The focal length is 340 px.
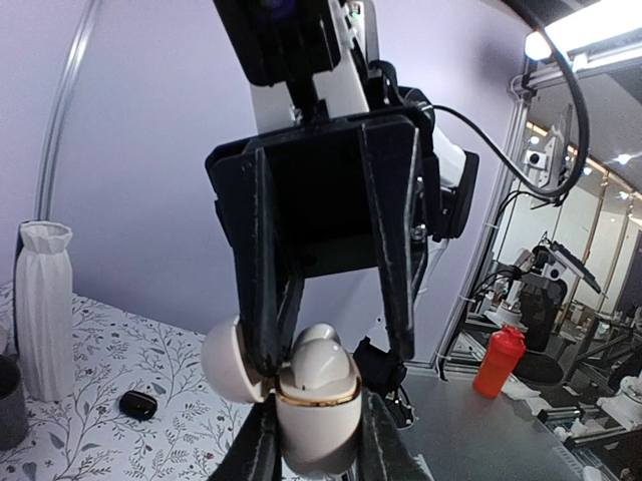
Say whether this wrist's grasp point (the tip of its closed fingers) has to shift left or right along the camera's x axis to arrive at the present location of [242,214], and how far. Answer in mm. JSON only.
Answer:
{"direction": "left", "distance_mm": 25}

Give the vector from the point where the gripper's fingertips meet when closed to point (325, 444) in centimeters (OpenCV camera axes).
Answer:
(0.1, -0.3, -2.4)

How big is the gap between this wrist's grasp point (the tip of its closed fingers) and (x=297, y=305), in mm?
50

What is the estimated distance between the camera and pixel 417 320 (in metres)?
0.773

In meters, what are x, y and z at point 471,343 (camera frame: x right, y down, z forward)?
(0.519, 0.363, 1.035)

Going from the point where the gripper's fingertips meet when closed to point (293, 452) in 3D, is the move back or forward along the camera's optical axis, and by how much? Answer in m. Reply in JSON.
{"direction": "back", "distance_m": 0.026}

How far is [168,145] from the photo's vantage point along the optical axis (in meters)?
0.650

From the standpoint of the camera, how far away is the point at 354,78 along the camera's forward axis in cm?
13.7

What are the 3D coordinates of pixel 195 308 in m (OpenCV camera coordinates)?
(-0.274, 0.162, 0.720)

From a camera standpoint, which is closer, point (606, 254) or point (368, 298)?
point (368, 298)

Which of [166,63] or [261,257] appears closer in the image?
[261,257]

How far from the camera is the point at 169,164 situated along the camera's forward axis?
0.658 metres

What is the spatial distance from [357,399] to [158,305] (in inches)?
29.41

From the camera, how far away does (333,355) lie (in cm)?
8.1

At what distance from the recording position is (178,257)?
0.696 m

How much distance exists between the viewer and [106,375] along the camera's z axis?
442 millimetres

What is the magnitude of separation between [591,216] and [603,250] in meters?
0.531

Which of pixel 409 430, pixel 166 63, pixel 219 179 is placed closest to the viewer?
pixel 219 179

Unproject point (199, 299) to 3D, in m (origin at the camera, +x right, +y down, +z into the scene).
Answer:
(-0.262, 0.141, 0.718)

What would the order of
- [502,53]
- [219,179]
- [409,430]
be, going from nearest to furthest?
[219,179], [409,430], [502,53]

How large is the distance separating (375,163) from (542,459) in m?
0.712

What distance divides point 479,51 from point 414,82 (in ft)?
0.652

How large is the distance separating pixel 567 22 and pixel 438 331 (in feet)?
2.397

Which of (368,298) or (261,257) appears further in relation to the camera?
(368,298)

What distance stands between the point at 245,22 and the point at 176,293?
2.326ft

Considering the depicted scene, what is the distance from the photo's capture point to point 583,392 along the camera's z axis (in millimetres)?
2321

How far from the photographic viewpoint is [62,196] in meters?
0.646
